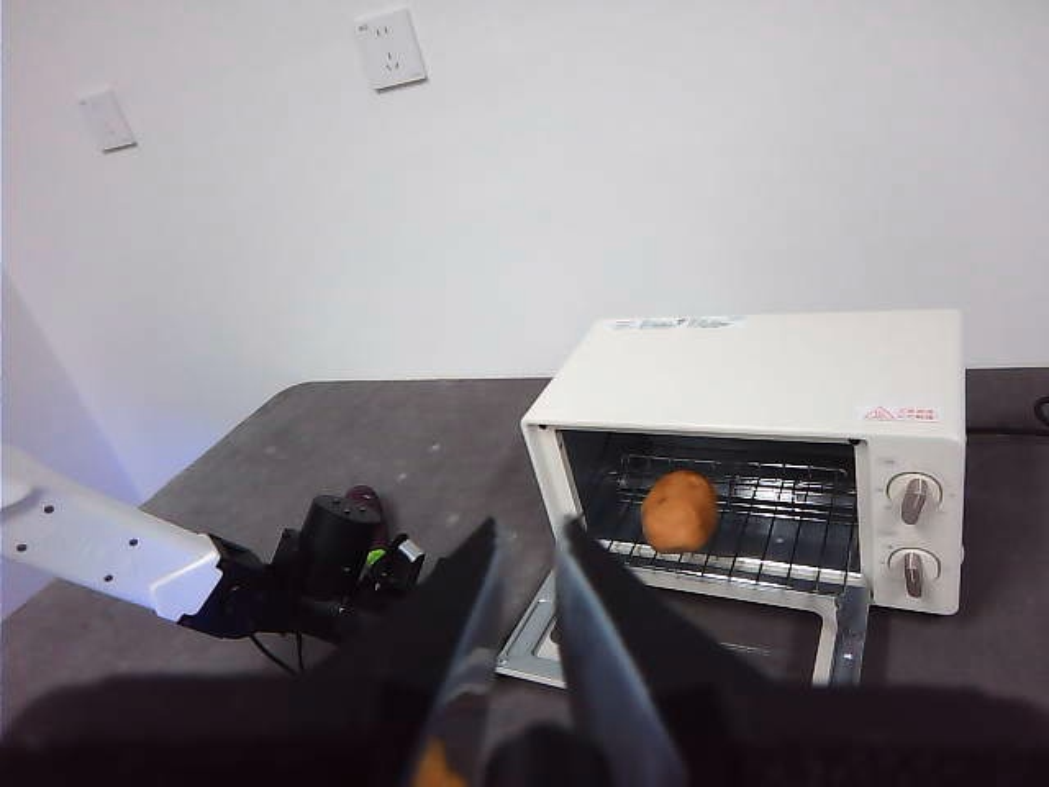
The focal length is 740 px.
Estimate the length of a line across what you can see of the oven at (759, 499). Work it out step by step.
Actual size ≈ 35.6 cm
Opposite edges: (546, 505), (961, 494)
Apparent size = √((961 - 546)² + (505 - 494)²) = 415 px
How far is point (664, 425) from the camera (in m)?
0.619
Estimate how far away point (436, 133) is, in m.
1.019
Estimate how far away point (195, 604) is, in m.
0.563
